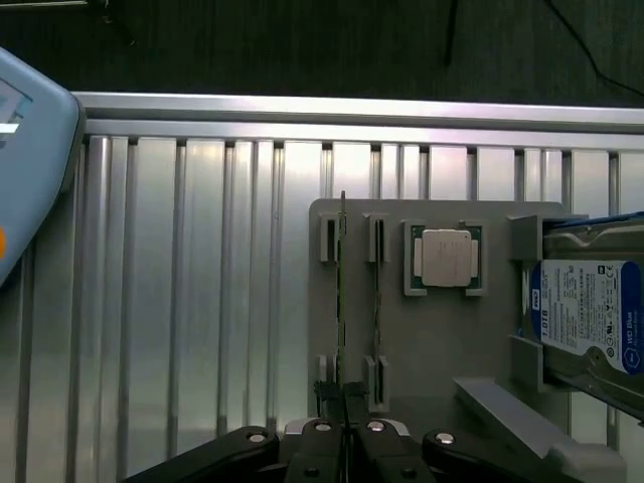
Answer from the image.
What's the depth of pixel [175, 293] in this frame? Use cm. 31.9 cm.
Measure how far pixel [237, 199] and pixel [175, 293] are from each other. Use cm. 9.1 cm.
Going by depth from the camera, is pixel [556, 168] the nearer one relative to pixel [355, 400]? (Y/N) N.
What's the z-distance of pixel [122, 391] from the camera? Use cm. 31.7 cm.
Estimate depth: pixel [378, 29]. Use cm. 118.7 cm.
